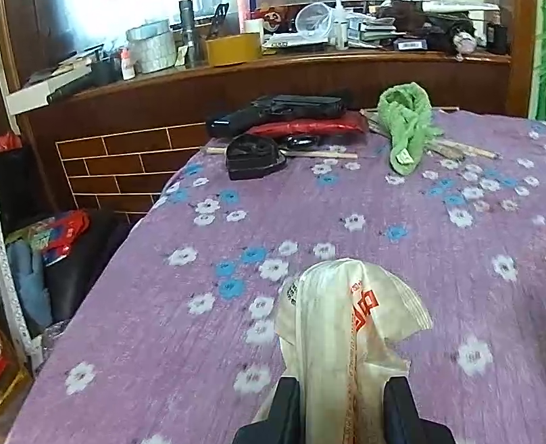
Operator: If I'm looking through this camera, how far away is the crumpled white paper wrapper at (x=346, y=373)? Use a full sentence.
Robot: The estimated depth of the crumpled white paper wrapper at (x=346, y=373) from the camera is 10.6 cm.
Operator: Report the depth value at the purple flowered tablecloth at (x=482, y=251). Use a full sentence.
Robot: Along the camera's viewing axis, the purple flowered tablecloth at (x=482, y=251) is 29.8 cm out.
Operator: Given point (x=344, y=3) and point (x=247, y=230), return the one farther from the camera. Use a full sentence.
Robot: Depth comparison of point (x=344, y=3) and point (x=247, y=230): the farther is point (x=344, y=3).
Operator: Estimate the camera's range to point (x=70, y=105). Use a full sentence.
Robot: Point (x=70, y=105) appears at a camera distance of 92.6 cm.
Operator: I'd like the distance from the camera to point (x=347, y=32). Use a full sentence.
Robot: Point (x=347, y=32) appears at a camera distance of 75.6 cm.
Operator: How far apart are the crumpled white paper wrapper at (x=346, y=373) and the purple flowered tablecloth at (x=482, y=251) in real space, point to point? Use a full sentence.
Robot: In the real scene, the crumpled white paper wrapper at (x=346, y=373) and the purple flowered tablecloth at (x=482, y=251) are separated by 24.1 cm, point to point.
